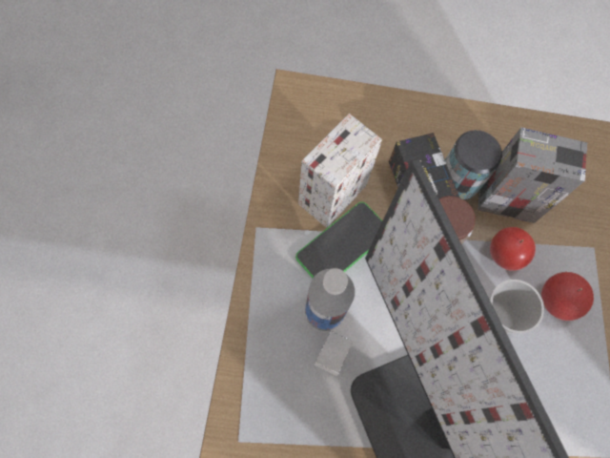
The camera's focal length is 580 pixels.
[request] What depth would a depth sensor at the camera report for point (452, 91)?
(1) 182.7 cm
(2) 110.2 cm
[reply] (1) 182.7 cm
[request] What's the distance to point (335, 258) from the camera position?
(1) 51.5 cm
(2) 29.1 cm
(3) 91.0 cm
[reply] (3) 91.0 cm
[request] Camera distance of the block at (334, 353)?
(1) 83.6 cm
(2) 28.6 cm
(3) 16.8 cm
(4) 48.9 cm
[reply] (1) 83.6 cm
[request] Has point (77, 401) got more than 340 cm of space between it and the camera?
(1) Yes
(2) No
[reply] (2) No
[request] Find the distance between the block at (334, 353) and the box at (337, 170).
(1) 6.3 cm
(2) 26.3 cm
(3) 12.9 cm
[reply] (2) 26.3 cm
